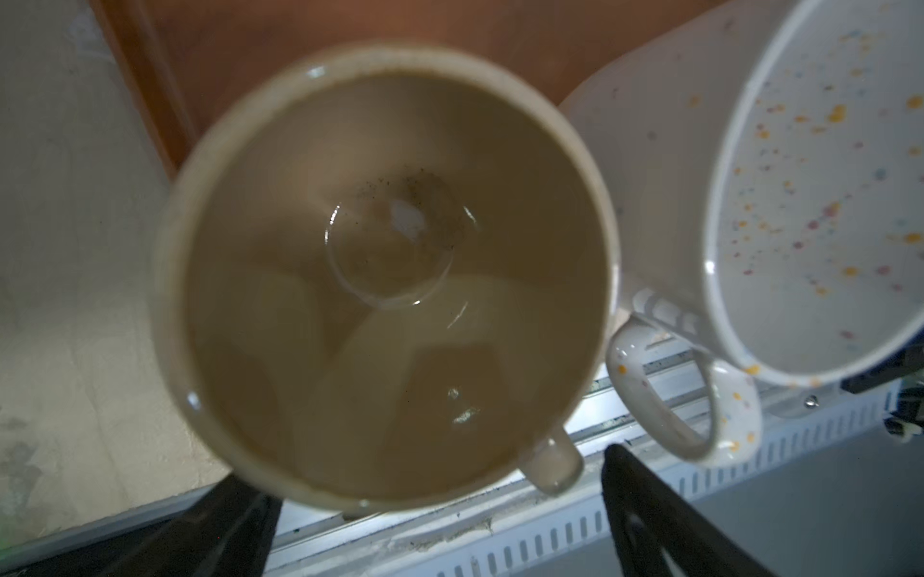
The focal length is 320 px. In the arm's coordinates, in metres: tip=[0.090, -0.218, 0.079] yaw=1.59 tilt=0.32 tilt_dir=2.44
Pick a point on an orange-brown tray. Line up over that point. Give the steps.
Orange-brown tray: pixel (194, 53)
Spot straight below the gripper: (409, 355)
Offset right in the picture ≈ -0.074 m
Offset up in the picture ≈ 0.118 m
Picture right, in the arm's axes = (cos(yaw), sin(yaw)) = (cos(1.59), sin(1.59)) = (-0.019, 1.000)
Picture up, in the arm's axes = (-sin(yaw), cos(yaw)) = (-1.000, -0.019)
Move = offset right · picture right + offset up · picture up = -0.074 · (-0.019, 1.000) + 0.118 · (-1.000, -0.019) = (-0.117, -0.076) m
Target = tip + move = (0.090, -0.218) + (-0.117, -0.076) = (-0.027, -0.294) m
Distance to move = √((-0.117)² + (-0.076)²) = 0.140 m
Lined up before the move (within 0.02 m)? 0.140 ≥ 0.02, so no
